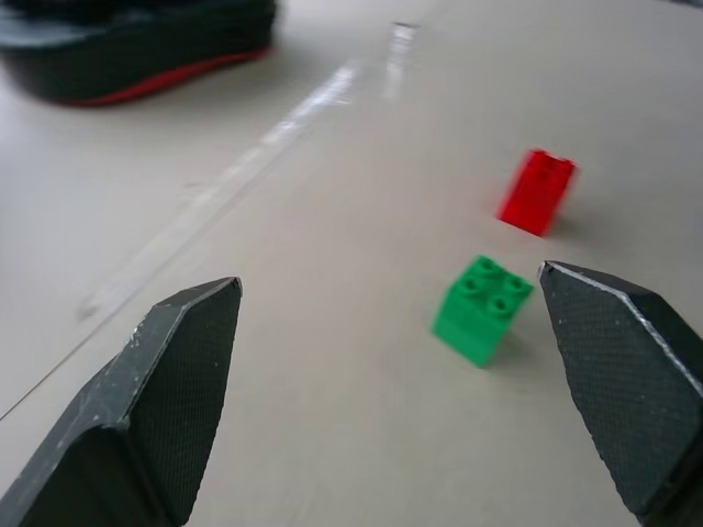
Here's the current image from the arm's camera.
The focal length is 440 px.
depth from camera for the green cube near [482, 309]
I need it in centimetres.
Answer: 19.1 cm
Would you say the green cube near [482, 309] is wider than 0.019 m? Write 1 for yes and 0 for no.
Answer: 1
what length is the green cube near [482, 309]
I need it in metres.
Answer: 0.047 m
